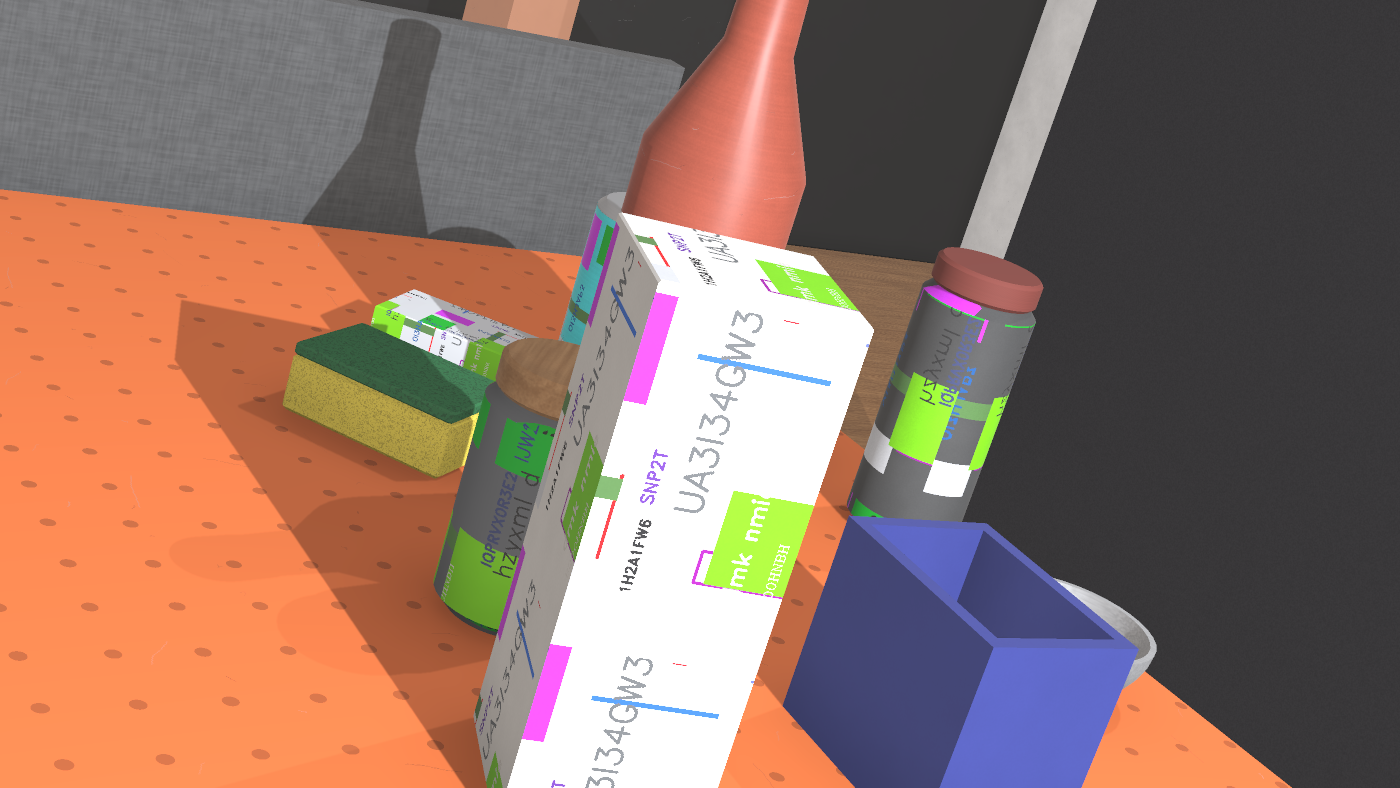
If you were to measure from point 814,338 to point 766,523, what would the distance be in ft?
0.213

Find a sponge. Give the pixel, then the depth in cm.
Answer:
(387, 396), 89.5 cm

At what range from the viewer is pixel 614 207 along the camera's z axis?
1.019 metres

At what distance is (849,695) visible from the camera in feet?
2.446

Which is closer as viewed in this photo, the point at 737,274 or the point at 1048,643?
the point at 737,274

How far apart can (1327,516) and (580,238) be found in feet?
1.784

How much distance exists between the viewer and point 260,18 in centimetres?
114.8

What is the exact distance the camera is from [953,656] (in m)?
0.695

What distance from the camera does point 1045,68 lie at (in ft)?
13.712

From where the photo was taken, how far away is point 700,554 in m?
0.615

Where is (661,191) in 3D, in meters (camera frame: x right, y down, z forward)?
(-0.017, -0.088, 0.821)

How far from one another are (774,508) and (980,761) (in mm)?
153

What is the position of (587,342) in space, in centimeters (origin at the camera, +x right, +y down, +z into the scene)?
(-3.8, -1.8, 64.6)

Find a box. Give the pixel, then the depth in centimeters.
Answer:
(668, 512), 60.6 centimeters

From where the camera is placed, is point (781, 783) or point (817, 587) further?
point (817, 587)

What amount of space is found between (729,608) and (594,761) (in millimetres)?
70

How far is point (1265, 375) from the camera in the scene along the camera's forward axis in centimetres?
132.0

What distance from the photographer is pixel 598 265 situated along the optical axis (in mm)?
1022

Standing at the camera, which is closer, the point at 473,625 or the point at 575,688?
the point at 575,688
